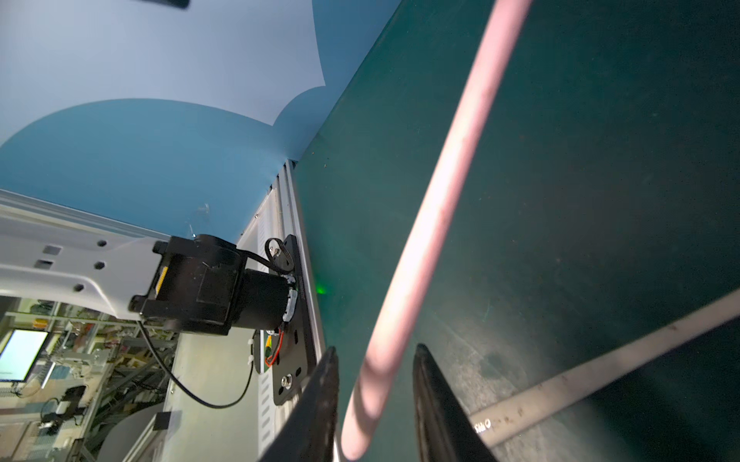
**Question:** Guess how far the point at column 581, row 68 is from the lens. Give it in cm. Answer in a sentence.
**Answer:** In this image, the depth of the point at column 581, row 68 is roughly 17.4 cm.

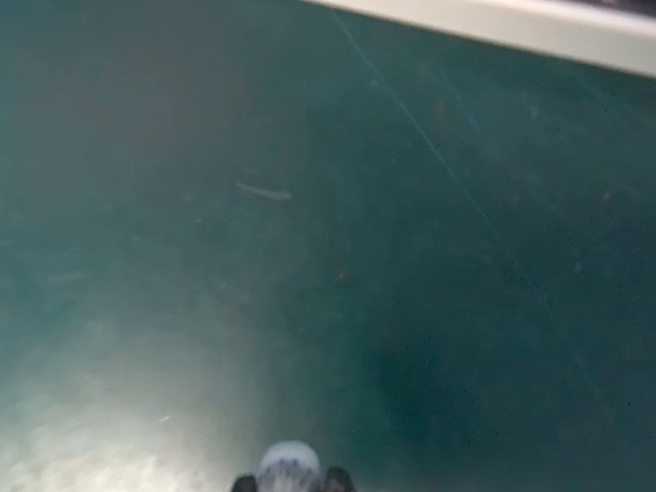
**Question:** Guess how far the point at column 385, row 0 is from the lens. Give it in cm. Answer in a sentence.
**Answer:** In this image, the depth of the point at column 385, row 0 is roughly 13.1 cm.

